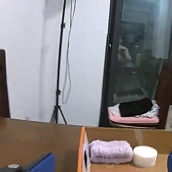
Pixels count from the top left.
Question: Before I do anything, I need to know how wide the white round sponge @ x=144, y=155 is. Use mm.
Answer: 58 millimeters.

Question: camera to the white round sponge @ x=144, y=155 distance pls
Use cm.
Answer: 48.5 centimeters.

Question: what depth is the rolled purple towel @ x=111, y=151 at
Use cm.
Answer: 48.5 centimeters.

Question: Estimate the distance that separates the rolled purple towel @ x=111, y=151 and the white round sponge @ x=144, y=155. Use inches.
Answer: 3.1 inches.

